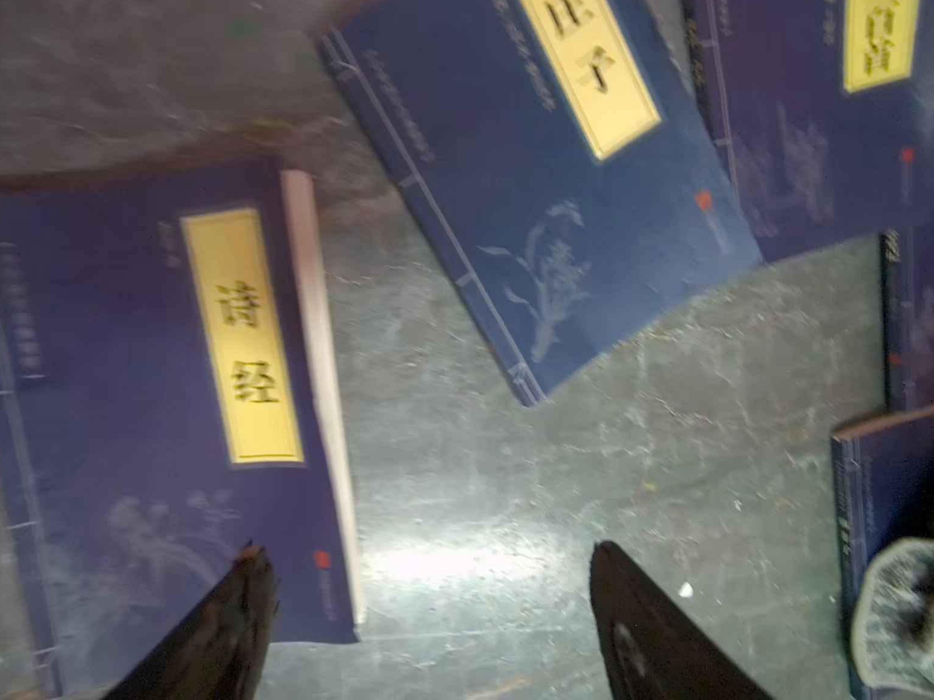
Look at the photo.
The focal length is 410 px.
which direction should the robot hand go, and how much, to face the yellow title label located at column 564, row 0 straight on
right 5.9 centimeters; up 13.0 centimeters
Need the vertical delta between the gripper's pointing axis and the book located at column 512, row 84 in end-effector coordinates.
up 10.0 centimeters
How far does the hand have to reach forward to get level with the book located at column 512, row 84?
approximately 15.3 centimeters
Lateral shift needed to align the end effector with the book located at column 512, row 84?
right 3.7 centimeters
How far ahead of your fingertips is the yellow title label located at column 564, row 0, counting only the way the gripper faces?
approximately 16.2 centimeters
